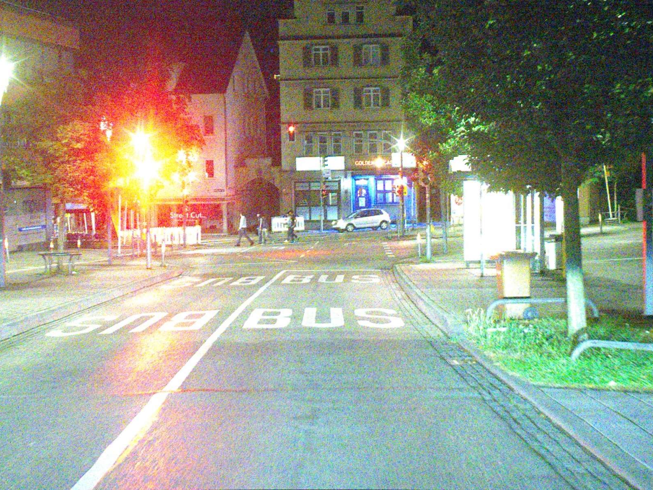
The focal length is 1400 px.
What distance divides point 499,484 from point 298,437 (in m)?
2.08

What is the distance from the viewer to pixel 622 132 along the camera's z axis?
15175 mm

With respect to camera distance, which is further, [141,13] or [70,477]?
[141,13]

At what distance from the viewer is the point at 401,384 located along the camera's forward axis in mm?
12982

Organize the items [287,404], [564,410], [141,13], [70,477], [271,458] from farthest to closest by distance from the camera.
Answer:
[141,13], [287,404], [564,410], [271,458], [70,477]

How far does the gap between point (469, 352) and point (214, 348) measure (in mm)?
3055

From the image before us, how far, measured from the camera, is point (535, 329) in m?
16.8

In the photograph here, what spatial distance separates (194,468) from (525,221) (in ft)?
75.2

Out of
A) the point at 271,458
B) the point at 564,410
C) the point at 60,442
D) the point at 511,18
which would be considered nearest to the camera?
the point at 271,458

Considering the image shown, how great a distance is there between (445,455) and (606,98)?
6.64 meters

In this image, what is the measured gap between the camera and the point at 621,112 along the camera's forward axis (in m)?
15.1

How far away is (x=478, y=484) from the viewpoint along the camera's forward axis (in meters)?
8.20

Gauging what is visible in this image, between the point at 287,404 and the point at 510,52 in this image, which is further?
the point at 510,52

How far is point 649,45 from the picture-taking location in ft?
44.3

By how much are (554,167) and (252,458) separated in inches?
311

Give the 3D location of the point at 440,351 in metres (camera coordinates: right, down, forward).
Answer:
(1.32, 1.22, 16.11)

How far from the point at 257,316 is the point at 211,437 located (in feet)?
38.6

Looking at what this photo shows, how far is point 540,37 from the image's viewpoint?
13.2 m

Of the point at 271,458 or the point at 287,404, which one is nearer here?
the point at 271,458

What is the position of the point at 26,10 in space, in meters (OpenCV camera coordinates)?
(-12.70, -9.85, 59.00)

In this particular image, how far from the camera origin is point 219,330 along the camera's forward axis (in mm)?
19362

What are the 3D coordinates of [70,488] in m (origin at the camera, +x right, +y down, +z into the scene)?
(-1.50, 1.41, 8.16)

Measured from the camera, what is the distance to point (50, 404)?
12.1 metres
